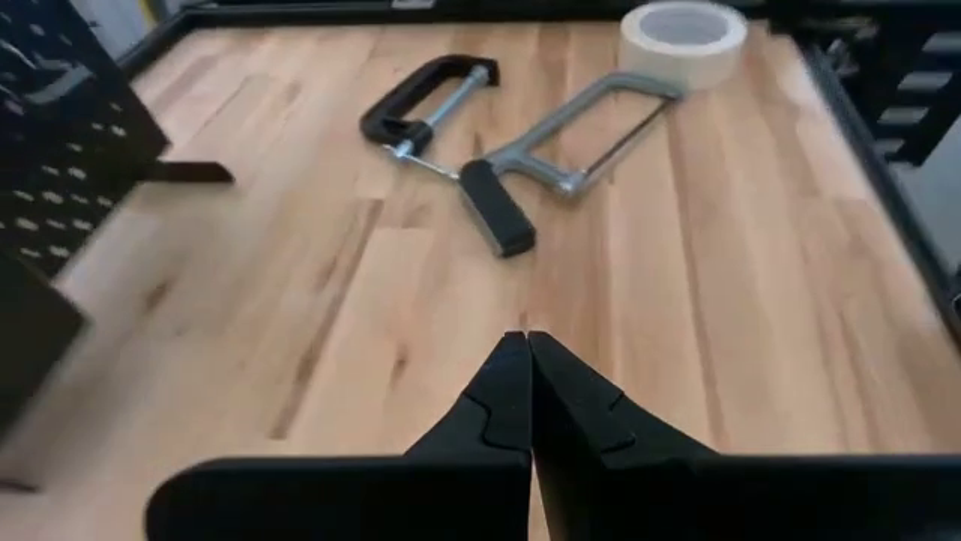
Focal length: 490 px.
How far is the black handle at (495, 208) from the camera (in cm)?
36.4
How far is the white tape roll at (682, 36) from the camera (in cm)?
45.4
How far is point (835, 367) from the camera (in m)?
0.27
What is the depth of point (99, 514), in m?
0.24
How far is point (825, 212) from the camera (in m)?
0.35
